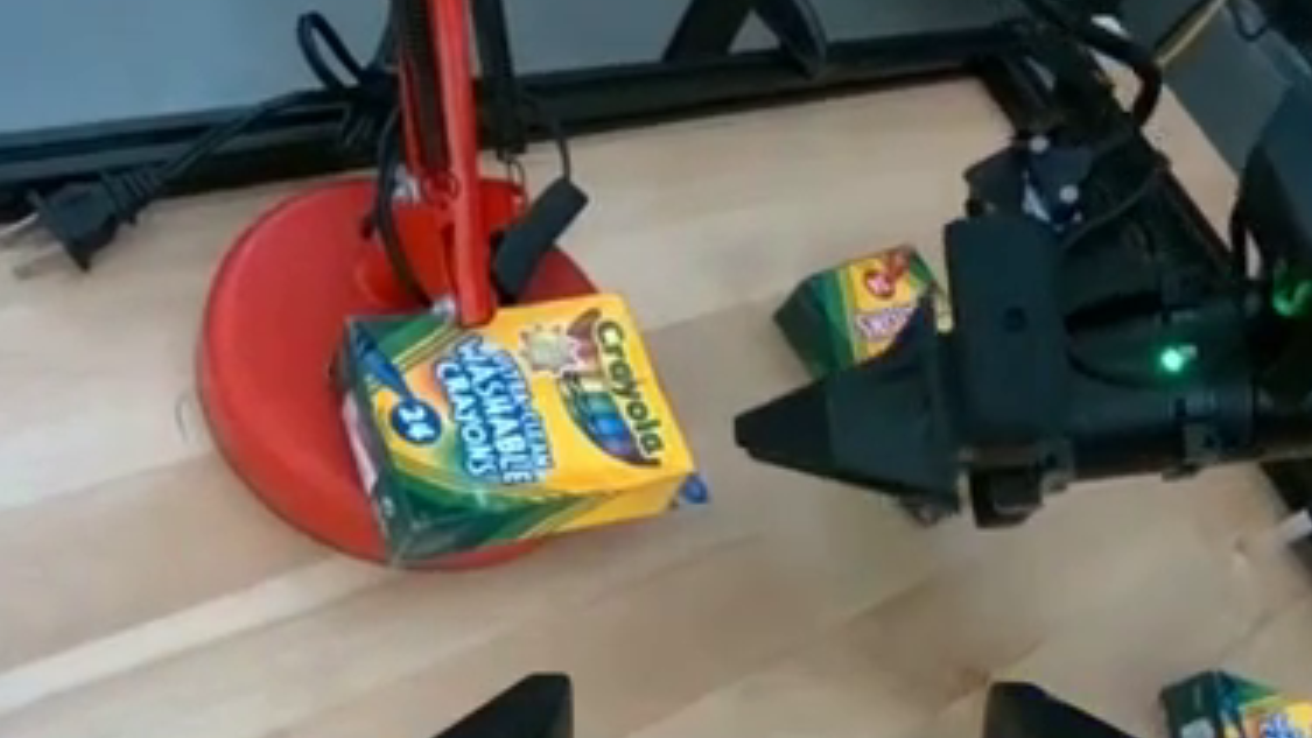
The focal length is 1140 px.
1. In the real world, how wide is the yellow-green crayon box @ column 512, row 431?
10.2 centimeters
